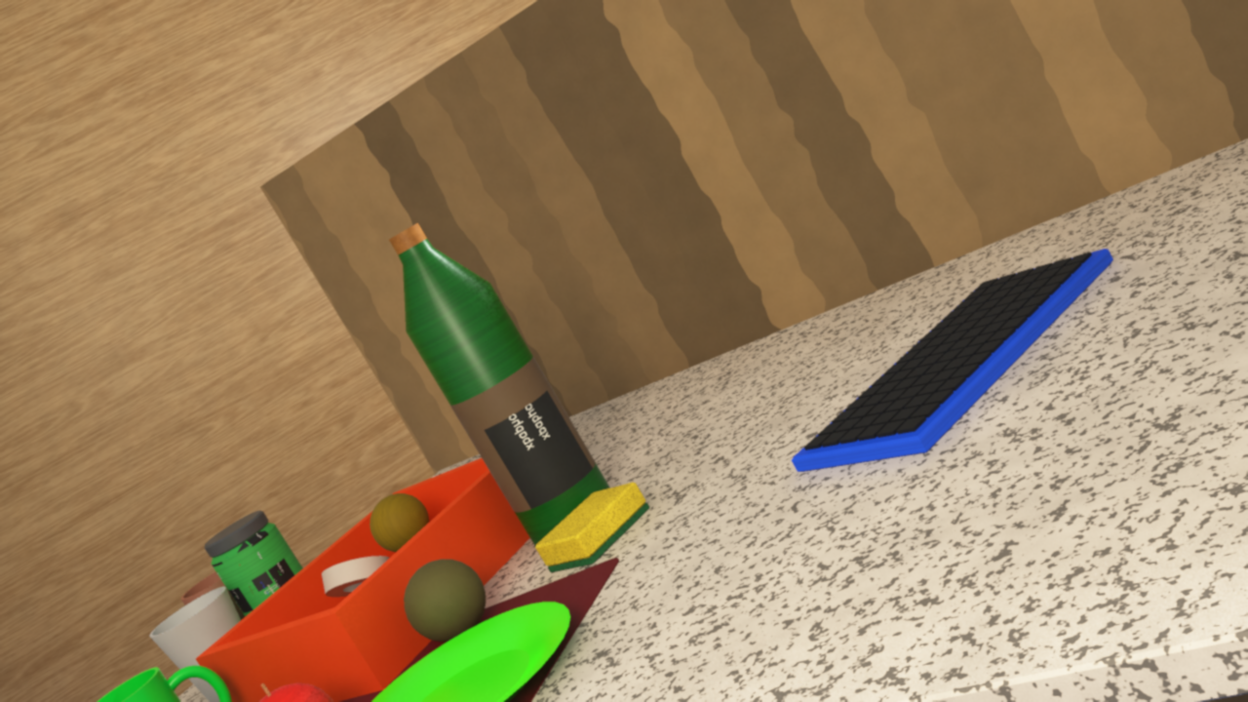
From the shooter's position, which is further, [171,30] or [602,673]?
[171,30]

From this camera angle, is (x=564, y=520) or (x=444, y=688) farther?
(x=564, y=520)

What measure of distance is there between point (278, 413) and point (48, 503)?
23.42 inches

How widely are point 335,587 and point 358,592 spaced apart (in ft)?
0.423

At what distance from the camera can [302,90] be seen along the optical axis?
11.054 ft

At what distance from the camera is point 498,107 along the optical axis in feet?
4.986

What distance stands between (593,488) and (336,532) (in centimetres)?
238.5

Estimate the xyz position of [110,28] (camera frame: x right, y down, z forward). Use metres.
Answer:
(-1.300, -0.816, 3.221)

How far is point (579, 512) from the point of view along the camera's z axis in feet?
3.606

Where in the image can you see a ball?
[397, 521]

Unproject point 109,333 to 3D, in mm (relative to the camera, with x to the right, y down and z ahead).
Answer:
(-1301, -43, 3217)

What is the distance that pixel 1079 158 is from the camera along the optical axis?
4.118 feet

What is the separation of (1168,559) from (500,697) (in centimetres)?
45.3

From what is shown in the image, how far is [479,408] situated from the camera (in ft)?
3.691

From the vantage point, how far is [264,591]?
1.291 metres

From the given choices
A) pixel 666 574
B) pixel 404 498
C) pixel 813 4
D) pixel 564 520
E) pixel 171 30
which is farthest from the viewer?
pixel 171 30

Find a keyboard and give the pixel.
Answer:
(952, 366)

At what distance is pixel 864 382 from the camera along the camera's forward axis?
1.111 meters

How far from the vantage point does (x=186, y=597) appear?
1.380 metres
